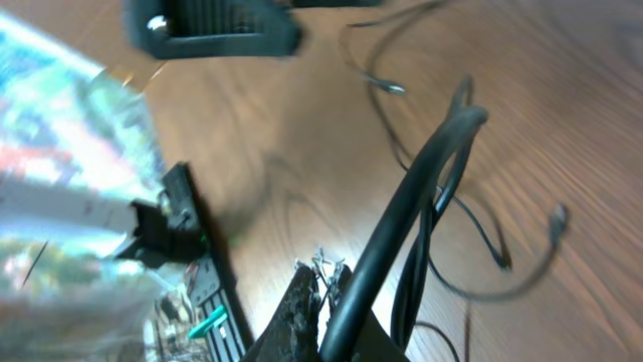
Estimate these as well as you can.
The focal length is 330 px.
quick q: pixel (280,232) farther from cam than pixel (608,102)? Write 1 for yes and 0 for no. 1
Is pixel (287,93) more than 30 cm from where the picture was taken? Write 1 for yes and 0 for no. 1
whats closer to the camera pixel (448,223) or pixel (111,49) Pixel (448,223)
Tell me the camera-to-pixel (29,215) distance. 33.4 cm
